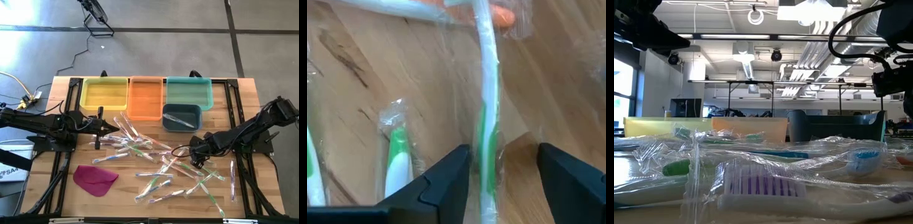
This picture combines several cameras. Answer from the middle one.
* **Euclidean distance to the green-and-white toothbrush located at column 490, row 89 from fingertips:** 3.0 cm
